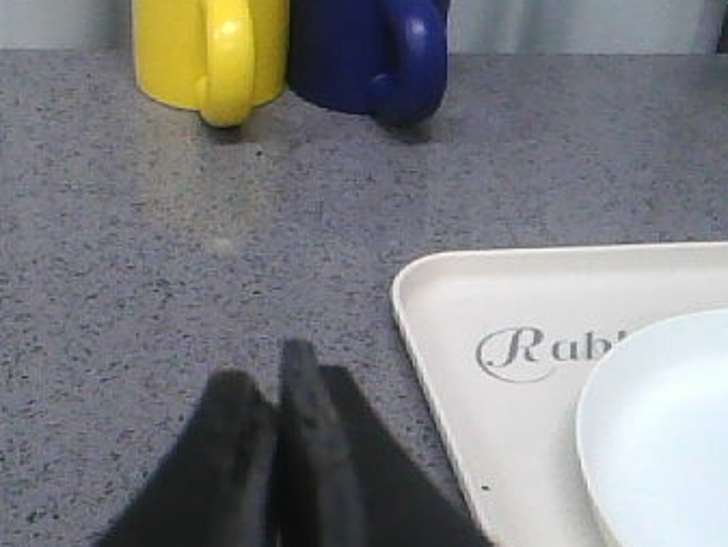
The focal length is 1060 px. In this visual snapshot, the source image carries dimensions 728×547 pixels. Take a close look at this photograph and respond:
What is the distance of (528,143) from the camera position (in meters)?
0.570

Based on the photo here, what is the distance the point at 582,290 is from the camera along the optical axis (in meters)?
0.453

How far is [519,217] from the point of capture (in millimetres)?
504

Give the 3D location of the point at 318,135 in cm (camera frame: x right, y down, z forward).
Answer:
(-2.4, -7.3, 55.6)

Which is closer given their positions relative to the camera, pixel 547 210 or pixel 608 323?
pixel 608 323

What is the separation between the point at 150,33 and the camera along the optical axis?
55.6 centimetres

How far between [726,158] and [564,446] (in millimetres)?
258

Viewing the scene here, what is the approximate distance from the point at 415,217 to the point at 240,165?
93 mm

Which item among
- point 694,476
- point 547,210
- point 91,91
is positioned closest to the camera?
point 694,476

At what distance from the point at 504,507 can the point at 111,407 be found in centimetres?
13.6

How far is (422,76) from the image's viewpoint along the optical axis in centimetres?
52.3

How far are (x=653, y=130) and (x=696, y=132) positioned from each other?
2.3 cm

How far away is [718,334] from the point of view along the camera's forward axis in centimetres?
41.0

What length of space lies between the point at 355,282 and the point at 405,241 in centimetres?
4.2

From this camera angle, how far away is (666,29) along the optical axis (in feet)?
2.252

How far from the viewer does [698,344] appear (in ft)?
1.332

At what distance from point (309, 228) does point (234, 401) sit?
0.369 metres

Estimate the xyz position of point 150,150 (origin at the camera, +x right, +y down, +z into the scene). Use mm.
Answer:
(-108, -62, 526)

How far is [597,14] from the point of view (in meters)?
0.680

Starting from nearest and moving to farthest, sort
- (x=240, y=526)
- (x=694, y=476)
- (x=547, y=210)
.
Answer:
(x=240, y=526) → (x=694, y=476) → (x=547, y=210)

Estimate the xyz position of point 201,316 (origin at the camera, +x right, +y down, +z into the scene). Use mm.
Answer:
(-64, 17, 416)

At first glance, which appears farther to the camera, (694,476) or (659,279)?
(659,279)

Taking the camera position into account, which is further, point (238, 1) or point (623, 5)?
point (623, 5)
